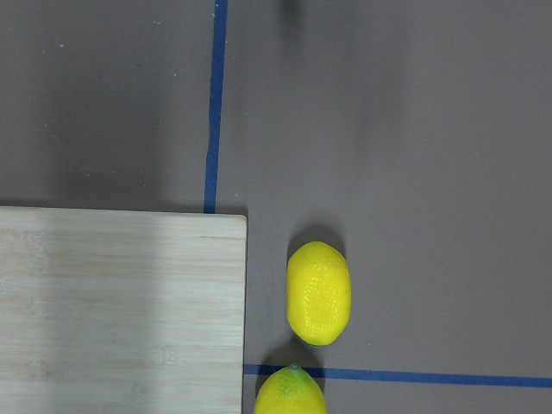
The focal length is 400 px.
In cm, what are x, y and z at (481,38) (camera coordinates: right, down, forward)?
(16.8, -13.8, 32.7)

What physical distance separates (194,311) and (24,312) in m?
0.14

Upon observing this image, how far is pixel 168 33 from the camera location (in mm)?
319

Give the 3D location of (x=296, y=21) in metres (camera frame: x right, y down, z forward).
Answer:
(0.015, -0.148, 0.321)

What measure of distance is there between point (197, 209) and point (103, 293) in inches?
4.18

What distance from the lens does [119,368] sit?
34.2cm

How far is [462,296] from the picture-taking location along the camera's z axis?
35.5 cm

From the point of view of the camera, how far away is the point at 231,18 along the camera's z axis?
12.56 inches

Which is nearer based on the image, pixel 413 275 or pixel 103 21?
pixel 103 21

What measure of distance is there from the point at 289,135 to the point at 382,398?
0.25 meters

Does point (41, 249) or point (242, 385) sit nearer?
point (41, 249)

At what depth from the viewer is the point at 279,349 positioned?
1.166 feet

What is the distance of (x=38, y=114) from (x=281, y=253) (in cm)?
23.1

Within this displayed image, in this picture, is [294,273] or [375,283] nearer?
[294,273]

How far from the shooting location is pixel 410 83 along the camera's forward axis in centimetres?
33.0

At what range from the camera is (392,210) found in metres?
0.34

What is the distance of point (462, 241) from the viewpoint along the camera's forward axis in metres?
0.35

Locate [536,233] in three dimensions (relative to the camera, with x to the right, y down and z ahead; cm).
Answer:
(22.8, 2.4, 35.0)

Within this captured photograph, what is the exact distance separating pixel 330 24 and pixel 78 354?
346 millimetres

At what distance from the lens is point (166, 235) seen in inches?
13.02

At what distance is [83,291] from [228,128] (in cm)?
18.3
